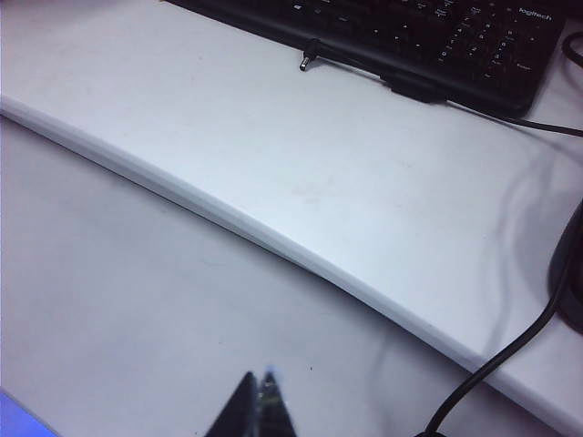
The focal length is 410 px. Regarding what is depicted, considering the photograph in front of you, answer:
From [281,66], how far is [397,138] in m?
0.12

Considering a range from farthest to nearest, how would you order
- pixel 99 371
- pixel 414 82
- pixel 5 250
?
pixel 414 82, pixel 5 250, pixel 99 371

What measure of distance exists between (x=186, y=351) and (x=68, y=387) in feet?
0.20

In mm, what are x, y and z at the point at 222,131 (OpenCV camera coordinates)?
(-52, -61, 293)

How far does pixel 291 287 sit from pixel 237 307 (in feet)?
0.12

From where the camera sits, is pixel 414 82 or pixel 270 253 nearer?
pixel 270 253

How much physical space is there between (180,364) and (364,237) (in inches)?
5.02

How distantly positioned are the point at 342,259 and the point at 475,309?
73mm

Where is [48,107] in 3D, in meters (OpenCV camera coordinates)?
(-0.177, -0.078, 0.297)

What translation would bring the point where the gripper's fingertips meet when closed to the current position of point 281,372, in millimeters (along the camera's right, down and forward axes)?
(0, 52, 141)

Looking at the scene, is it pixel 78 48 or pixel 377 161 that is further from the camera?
pixel 78 48

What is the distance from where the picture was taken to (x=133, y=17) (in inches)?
15.31

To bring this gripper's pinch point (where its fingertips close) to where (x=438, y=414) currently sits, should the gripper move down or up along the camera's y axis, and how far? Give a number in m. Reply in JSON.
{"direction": "down", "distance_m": 0.055}

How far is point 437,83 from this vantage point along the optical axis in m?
0.33

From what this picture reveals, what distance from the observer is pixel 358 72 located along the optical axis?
0.35 metres

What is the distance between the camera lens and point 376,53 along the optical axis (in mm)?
346

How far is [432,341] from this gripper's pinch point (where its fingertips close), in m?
0.14

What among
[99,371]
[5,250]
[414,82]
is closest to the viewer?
[99,371]

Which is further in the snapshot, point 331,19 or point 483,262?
point 331,19

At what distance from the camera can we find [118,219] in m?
0.29

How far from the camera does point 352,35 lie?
0.36 meters

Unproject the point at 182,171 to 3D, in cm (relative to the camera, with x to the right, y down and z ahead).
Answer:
(-7.3, -2.9, 26.6)

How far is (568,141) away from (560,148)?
1.4 cm

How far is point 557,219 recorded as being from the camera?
0.26 m

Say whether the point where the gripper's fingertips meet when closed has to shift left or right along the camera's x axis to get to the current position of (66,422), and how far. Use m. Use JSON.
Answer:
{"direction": "left", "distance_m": 0.109}

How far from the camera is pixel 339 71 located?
0.35 metres

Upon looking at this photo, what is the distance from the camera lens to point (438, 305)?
21.4 centimetres
